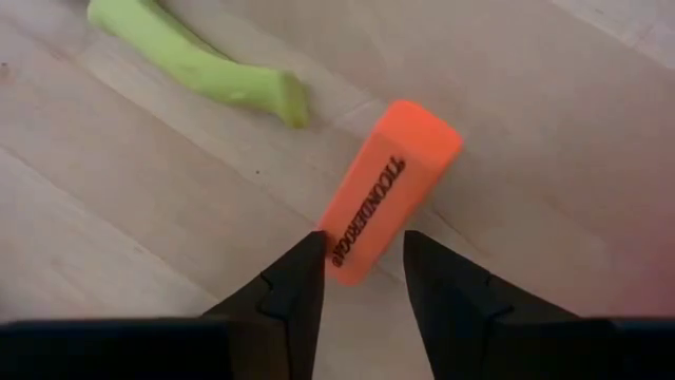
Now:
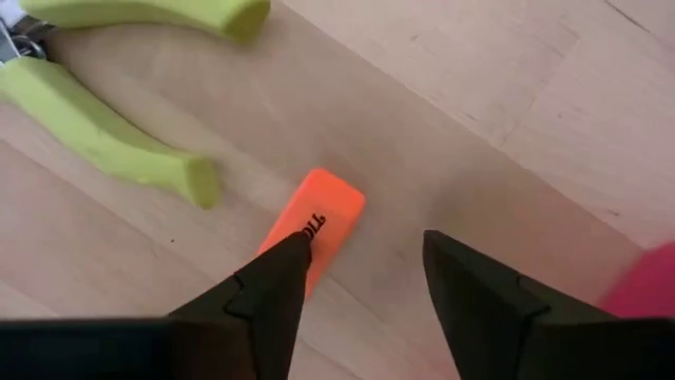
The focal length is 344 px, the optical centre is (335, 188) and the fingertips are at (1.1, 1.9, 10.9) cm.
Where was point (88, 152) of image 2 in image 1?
[178, 68]
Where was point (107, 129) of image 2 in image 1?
[197, 46]
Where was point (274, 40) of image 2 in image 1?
out of view
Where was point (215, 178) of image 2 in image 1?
[306, 96]
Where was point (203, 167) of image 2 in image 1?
[294, 80]
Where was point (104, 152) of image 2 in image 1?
[195, 67]
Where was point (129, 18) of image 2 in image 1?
out of view
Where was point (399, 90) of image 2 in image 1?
out of view
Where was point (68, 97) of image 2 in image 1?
[159, 16]
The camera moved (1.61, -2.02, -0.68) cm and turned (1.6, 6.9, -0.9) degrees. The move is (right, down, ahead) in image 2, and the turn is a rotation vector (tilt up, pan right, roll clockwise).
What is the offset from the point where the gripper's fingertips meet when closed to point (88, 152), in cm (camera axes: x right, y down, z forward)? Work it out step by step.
In image 1: (178, 68)
Lens distortion: small
Corrected for the turn = (178, 68) rotated by (-1.6, -6.9, 0.9) degrees = (129, 68)
Parallax in y = 68 - 152 = -84 px
Pixels from centre = 68 - 188 = -120 px
Depth = (focal length · move down - pixels from centre · move ahead) / parallax = (344 · (-2.02) - (-120) · (-0.68)) / (-84) = (-694.88 - 81.6) / (-84) = -776.48 / (-84) = 9.2 cm
Right of the camera = (x - centre x) · depth / focal length = (88 - 335) · 9.2 / 344 = -6.6 cm
Down from the camera = (y - centre y) · depth / focal length = (152 - 188) · 9.2 / 344 = -1.0 cm
Offset = (right, down, depth) - fingertips = (-6.6, -1.0, 9.2) - (1.1, 1.9, 10.9) = (-7.7, -2.9, -1.7) cm
Would closing now pinch that exact spot? no
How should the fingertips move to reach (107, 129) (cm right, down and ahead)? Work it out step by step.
In image 1: (197, 46)
Lens distortion: small
Corrected for the turn = (197, 46) rotated by (-1.6, -6.9, 0.9) degrees = (151, 47)
Parallax in y = 47 - 129 = -82 px
Pixels from centre = 47 - 188 = -141 px
Depth = (focal length · move down - pixels from centre · move ahead) / parallax = (344 · (-2.02) - (-141) · (-0.68)) / (-82) = (-694.88 - 95.88) / (-82) = -790.76 / (-82) = 9.6 cm
Right of the camera = (x - centre x) · depth / focal length = (107 - 335) · 9.6 / 344 = -6.4 cm
Down from the camera = (y - centre y) · depth / focal length = (129 - 188) · 9.6 / 344 = -1.6 cm
Offset = (right, down, depth) - fingertips = (-6.4, -1.6, 9.6) - (1.1, 1.9, 10.9) = (-7.5, -3.5, -1.3) cm
Would closing now pinch that exact spot? no
